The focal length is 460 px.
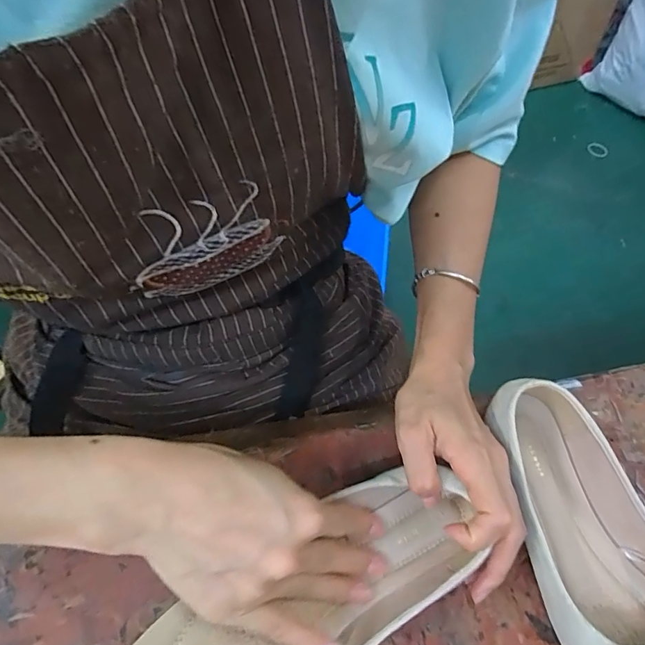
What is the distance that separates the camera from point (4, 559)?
312mm

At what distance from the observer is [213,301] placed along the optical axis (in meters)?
0.322

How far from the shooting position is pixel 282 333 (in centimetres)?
37.5

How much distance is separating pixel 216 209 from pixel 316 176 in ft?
0.171

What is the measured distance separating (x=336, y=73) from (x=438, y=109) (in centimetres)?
8.6

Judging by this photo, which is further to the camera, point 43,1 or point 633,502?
point 633,502

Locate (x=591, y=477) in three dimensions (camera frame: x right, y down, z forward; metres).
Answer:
(0.187, 0.107, 0.284)

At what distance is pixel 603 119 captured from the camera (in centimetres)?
173.3

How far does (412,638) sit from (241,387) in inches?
8.37

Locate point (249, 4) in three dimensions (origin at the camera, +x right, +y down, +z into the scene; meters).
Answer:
(-0.023, -0.109, 0.175)

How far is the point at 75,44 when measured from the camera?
0.451 ft

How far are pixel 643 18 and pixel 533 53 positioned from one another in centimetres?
186.4

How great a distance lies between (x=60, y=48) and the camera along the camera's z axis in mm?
136

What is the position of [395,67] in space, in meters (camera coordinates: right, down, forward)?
(0.038, -0.124, 0.234)

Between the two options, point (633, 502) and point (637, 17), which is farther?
point (637, 17)

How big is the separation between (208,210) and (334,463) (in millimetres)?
197

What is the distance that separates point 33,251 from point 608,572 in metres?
0.358

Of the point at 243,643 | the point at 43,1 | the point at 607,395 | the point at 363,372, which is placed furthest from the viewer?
the point at 363,372

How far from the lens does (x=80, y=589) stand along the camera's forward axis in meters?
0.299

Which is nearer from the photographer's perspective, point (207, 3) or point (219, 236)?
point (207, 3)

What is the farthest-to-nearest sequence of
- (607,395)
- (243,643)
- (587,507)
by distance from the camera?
(607,395)
(587,507)
(243,643)

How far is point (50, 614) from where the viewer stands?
11.53 inches

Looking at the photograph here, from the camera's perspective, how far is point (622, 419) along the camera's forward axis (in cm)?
33.0
